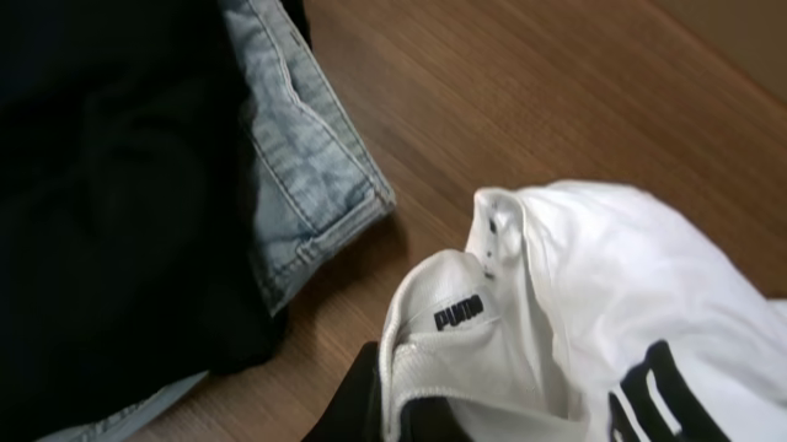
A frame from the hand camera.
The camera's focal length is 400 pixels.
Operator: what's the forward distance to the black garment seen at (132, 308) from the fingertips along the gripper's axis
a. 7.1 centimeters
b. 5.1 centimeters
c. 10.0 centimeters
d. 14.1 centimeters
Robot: b
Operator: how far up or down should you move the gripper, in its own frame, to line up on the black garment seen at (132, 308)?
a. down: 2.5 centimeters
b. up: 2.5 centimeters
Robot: a
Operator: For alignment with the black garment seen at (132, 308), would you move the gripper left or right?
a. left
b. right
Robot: a
